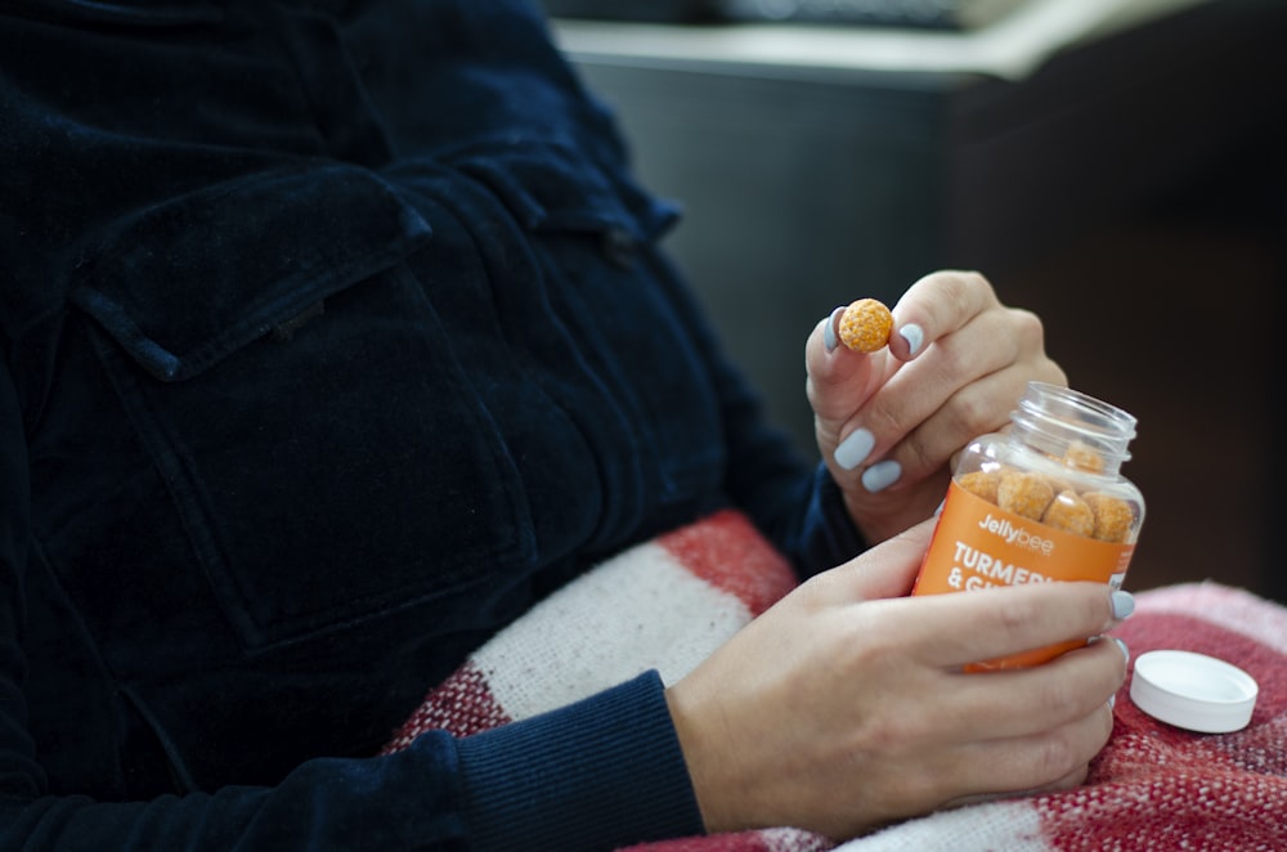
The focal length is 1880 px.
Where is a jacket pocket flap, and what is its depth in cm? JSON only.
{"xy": [241, 261], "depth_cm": 65.9}
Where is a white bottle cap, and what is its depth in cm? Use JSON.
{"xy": [1193, 691], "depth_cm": 68.9}
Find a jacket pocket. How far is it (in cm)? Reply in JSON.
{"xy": [304, 403], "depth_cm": 65.4}
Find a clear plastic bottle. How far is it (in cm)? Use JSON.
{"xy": [1039, 506], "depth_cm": 58.0}
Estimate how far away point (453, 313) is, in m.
0.709
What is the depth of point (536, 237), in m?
0.762
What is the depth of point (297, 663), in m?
0.659
